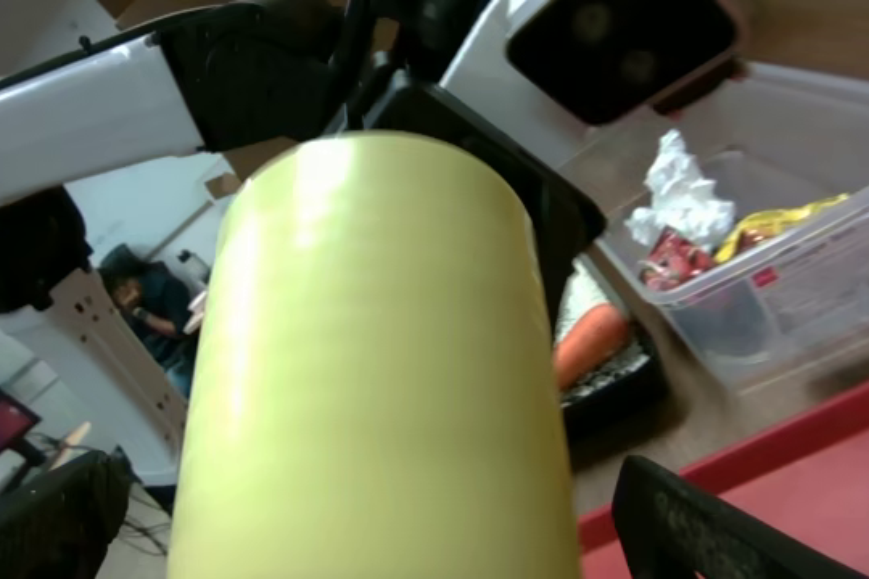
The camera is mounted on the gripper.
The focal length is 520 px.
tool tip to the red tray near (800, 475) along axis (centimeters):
14.7
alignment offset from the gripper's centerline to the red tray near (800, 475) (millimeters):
right 239 and down 141
